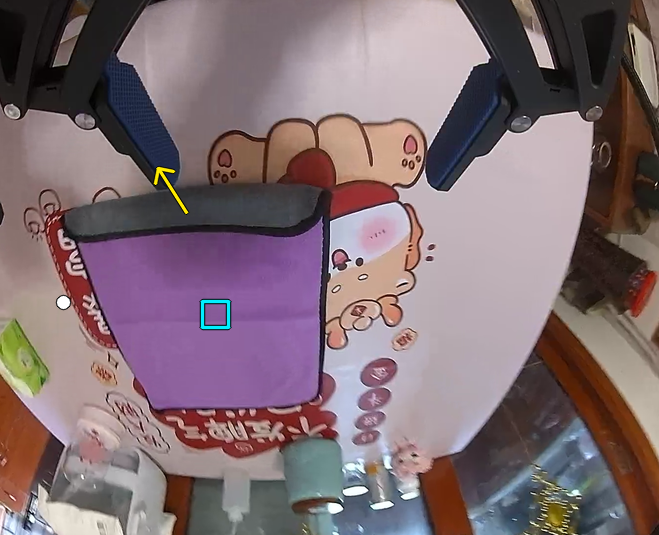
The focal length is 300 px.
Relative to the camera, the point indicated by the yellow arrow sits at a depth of 9.1 centimetres.
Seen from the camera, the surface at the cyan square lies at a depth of 33.0 centimetres.
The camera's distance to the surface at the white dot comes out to 29.7 centimetres.
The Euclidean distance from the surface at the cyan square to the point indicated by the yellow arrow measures 26.5 centimetres.
